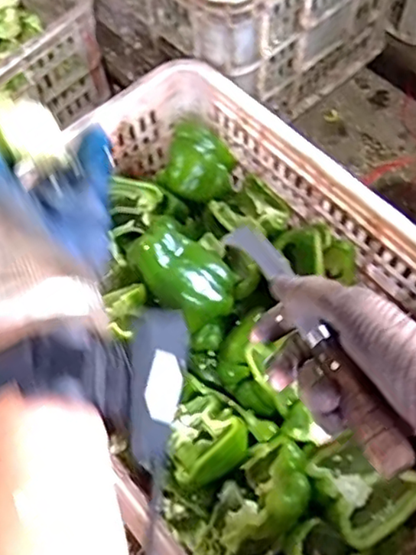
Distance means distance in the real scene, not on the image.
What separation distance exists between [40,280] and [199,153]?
1.404 ft

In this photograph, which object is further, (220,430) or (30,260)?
(220,430)

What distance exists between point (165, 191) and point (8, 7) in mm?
417

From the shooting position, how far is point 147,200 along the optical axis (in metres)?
0.697

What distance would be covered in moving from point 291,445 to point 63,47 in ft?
1.822

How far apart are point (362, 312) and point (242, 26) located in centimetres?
36.4

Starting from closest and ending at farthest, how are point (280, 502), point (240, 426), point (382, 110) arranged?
point (280, 502)
point (240, 426)
point (382, 110)

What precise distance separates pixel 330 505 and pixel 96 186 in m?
0.346

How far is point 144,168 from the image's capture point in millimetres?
744

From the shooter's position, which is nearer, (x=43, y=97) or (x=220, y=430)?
(x=220, y=430)

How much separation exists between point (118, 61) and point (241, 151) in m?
0.285

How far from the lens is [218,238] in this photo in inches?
28.03

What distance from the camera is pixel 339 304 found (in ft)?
1.227

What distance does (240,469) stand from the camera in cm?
59.3

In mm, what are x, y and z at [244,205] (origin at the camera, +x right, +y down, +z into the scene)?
(44, -89, 726)

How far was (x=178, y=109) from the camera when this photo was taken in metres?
0.714

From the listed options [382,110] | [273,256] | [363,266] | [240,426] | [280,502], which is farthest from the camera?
[382,110]

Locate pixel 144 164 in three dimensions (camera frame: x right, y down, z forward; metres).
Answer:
(-0.080, -0.143, 0.738)

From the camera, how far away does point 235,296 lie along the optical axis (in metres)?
0.655

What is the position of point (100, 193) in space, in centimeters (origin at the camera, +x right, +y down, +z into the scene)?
(-7.0, -5.5, 38.5)

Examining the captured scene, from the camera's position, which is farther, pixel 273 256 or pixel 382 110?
pixel 382 110

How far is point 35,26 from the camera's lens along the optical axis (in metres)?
0.868

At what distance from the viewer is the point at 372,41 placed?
33.11 inches
